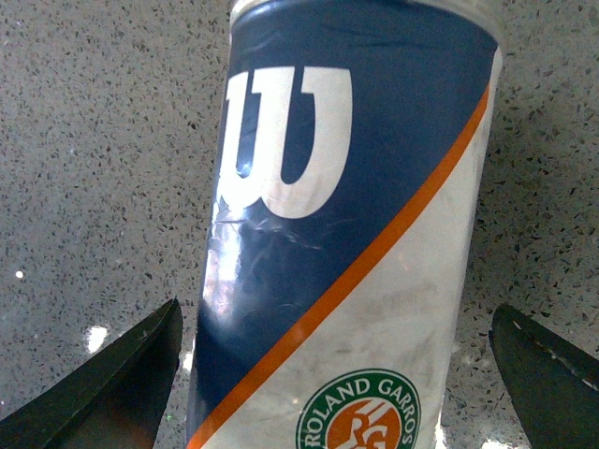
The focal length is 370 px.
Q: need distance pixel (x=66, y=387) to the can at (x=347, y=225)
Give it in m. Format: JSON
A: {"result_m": 0.059}
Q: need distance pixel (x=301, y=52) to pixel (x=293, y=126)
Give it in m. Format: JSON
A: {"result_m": 0.014}
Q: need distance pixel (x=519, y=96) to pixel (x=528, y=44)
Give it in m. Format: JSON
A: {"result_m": 0.018}
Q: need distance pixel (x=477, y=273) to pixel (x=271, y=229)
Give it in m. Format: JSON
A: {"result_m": 0.090}
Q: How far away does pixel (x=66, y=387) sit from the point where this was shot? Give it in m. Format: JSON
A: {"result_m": 0.066}
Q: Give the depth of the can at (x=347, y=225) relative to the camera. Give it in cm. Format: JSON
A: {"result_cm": 7.1}
